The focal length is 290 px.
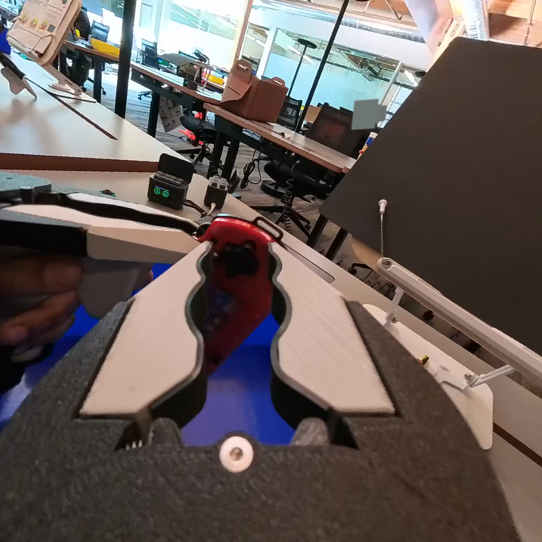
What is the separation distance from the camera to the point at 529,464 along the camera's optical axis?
39.0 cm

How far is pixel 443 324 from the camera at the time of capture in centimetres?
228.5

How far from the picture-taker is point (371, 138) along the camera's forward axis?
1990 mm

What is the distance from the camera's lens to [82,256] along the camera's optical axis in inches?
5.04

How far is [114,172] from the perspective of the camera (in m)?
0.639

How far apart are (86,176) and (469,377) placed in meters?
0.778

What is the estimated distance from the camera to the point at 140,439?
0.197 ft

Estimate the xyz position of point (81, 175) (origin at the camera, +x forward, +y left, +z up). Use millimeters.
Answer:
(567, 403, 200)

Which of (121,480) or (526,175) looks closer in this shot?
(121,480)

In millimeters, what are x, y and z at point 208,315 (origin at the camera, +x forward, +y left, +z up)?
(163, 38, -26)

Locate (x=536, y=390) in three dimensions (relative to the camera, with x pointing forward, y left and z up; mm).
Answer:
(1808, -1501, -691)

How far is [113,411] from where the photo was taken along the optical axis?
0.060 meters

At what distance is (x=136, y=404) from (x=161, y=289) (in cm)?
4.4

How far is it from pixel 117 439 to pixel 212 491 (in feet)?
0.076

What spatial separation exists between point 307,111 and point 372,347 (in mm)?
3795

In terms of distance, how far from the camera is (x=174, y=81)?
2.306 m

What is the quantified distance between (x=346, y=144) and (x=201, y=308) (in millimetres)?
2625

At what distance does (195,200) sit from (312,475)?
70.1 cm

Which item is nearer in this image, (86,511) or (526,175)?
(86,511)

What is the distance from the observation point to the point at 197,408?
7.3 centimetres
